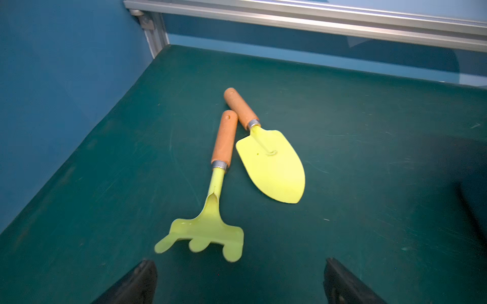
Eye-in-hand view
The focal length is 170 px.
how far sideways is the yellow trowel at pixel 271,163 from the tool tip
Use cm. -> right: 3.7 cm
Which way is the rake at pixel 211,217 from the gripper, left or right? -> left
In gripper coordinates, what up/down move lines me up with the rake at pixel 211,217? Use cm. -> down: 3.0 cm
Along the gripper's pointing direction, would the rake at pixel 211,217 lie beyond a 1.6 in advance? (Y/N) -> Y
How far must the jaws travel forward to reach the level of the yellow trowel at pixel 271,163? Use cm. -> roughly 11.7 cm
